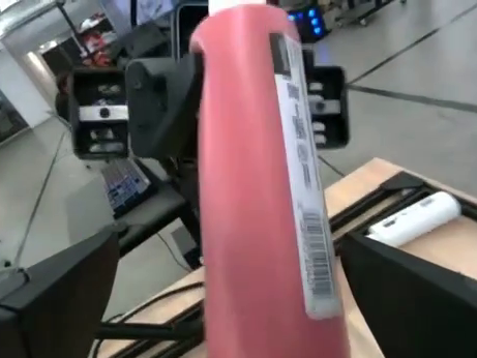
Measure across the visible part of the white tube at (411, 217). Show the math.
Actual size ≈ 5.0 cm
Edge pixels: (406, 207), (420, 235)
Size in the image = √((420 - 406)² + (235 - 207)²) = 31 px
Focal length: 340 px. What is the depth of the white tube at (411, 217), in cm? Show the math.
Distance = focal length · actual size / size in the image = 340 · 5.0 / 31 = 54.8 cm
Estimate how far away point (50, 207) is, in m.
3.66
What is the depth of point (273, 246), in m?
0.10
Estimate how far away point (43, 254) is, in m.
2.92
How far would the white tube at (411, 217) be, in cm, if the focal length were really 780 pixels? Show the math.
Distance = focal length · actual size / size in the image = 780 · 5.0 / 31 = 125.8 cm
